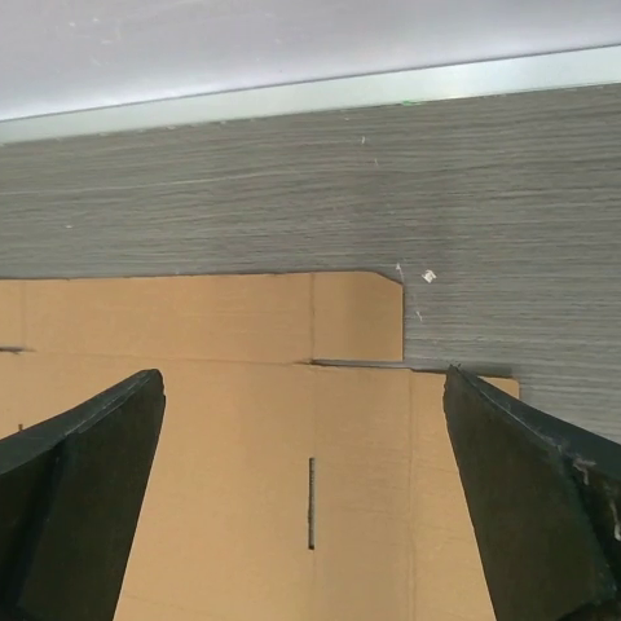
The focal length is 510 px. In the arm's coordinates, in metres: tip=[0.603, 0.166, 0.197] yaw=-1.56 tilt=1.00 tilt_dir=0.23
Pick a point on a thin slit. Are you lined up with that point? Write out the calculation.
Thin slit: at (311, 502)
Spot straight below the gripper: (394, 368)
Error right in the picture: about -0.057 m
Error up in the picture: about -0.087 m
Picture right, in the arm's axes = (cos(yaw), sin(yaw)) = (cos(-1.56), sin(-1.56)) = (0.011, -1.000)
Picture up, in the arm's axes = (-sin(yaw), cos(yaw)) = (1.000, 0.011)
Move = error right * picture right + error up * picture up = -0.057 * (0.011, -1.000) + (-0.087) * (1.000, 0.011) = (-0.088, 0.056) m
New position = tip + move = (0.603, 0.166) + (-0.088, 0.056) = (0.515, 0.222) m
Length of the move = sqrt((-0.088)^2 + 0.056^2) = 0.104 m
Lined up (within 0.02 m)? 0.104 >= 0.02, so no
